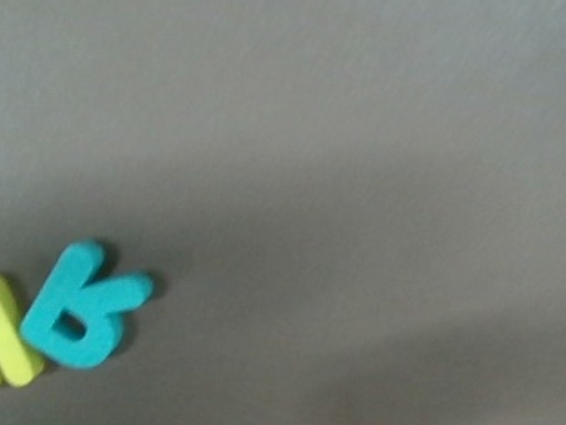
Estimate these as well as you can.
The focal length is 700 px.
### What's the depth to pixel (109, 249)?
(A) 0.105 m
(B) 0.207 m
B

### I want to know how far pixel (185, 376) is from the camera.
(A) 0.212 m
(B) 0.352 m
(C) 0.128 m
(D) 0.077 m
A

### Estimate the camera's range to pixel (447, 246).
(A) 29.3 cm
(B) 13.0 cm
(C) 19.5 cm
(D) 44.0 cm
C

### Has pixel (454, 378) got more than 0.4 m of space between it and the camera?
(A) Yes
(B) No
B

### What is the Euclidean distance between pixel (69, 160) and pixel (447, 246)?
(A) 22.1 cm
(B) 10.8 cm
B

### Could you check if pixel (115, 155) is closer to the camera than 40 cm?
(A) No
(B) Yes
B

